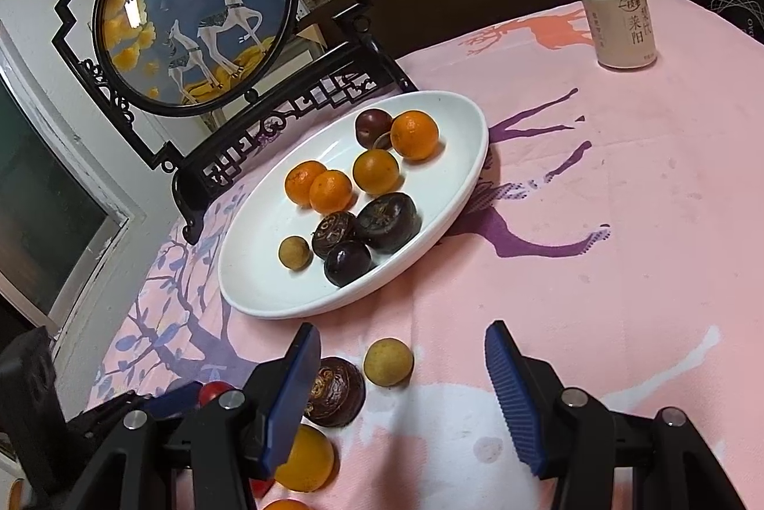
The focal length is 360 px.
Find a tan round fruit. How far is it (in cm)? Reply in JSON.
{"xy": [388, 358], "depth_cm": 17.0}
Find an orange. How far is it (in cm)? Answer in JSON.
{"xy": [299, 180], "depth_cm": 31.5}
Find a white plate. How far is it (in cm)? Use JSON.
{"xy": [257, 285], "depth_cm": 27.6}
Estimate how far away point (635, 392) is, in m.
0.118
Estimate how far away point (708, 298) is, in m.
0.121
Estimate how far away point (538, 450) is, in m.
0.065
